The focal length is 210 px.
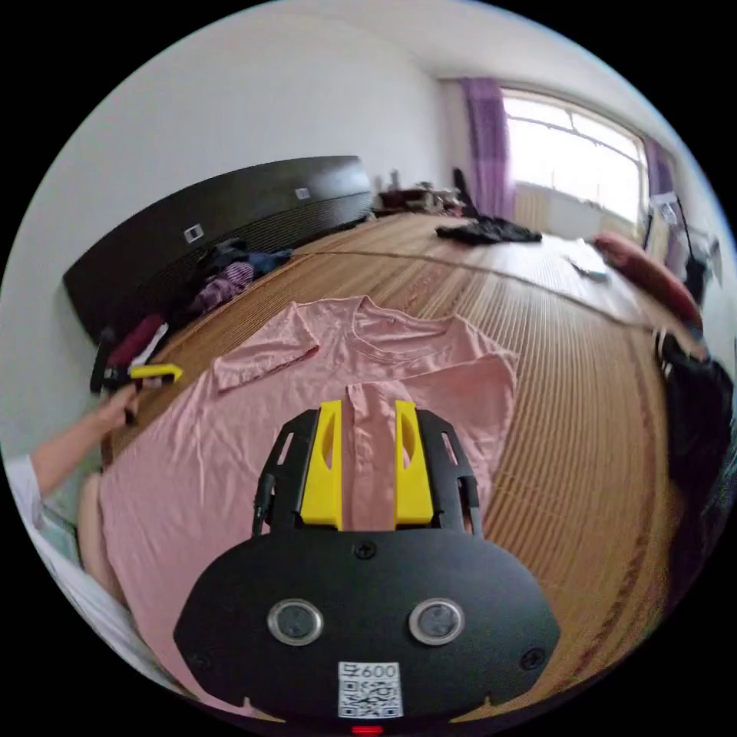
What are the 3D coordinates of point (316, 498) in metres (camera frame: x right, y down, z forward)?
(-0.017, 0.040, 0.064)

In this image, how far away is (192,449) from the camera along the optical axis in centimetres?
32.0

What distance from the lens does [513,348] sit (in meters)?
0.369

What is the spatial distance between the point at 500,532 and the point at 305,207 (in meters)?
1.921

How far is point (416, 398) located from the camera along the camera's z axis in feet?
1.072

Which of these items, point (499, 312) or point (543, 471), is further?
point (499, 312)

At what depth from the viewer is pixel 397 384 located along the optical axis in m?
0.354

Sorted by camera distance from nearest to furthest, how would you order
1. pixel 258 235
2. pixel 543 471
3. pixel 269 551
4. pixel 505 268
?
pixel 269 551 < pixel 543 471 < pixel 505 268 < pixel 258 235

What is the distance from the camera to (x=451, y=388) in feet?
1.073

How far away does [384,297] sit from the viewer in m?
0.549

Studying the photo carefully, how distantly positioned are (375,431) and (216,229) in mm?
1486

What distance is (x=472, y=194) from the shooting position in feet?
8.470

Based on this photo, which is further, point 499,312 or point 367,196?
point 367,196

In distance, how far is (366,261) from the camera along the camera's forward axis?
75.6cm

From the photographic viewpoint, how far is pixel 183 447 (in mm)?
324

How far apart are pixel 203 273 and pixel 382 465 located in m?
1.083

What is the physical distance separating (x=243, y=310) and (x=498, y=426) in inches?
31.63

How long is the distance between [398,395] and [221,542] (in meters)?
0.354

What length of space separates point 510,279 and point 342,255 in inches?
26.71

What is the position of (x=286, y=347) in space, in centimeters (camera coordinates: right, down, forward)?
(-18.1, -7.0, 46.8)

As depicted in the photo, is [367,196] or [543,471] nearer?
[543,471]

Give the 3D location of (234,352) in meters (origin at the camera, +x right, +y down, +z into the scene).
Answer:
(-0.336, -0.064, 0.488)

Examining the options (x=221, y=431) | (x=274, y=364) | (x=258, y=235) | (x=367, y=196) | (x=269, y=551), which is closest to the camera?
(x=269, y=551)
